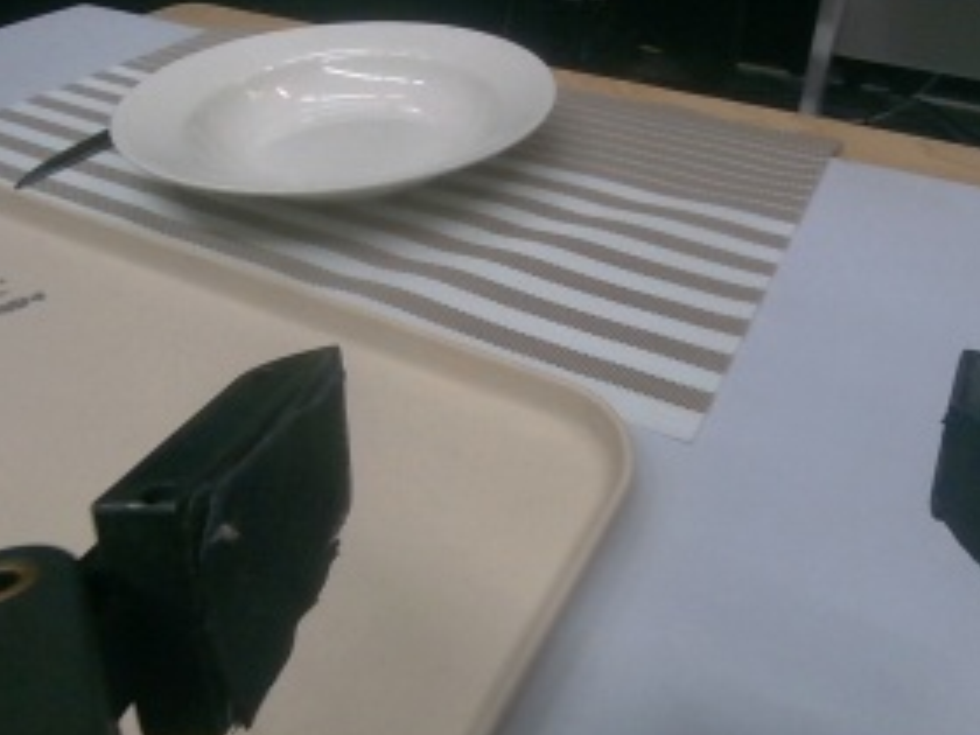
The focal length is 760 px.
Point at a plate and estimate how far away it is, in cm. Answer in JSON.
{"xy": [337, 110], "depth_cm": 42.9}
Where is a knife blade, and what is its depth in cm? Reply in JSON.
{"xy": [54, 169], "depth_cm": 38.7}
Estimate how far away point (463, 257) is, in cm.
32.8
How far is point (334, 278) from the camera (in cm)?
31.5
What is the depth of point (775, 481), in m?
0.24
